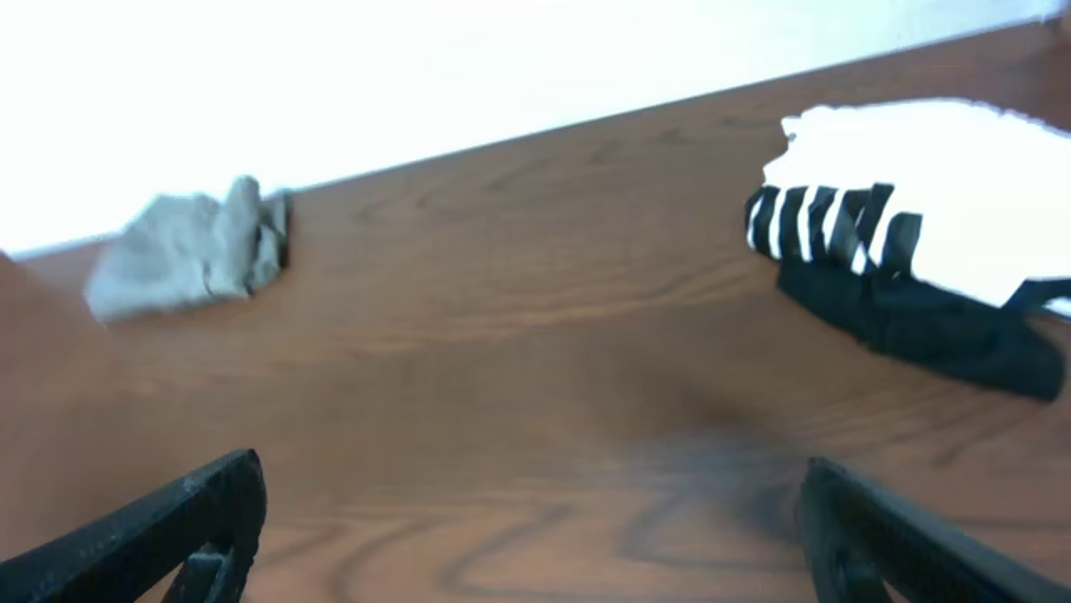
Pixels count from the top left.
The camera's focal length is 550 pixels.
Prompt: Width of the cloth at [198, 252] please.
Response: ~25.4cm.

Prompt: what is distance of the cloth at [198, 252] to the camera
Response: ~70.7cm.

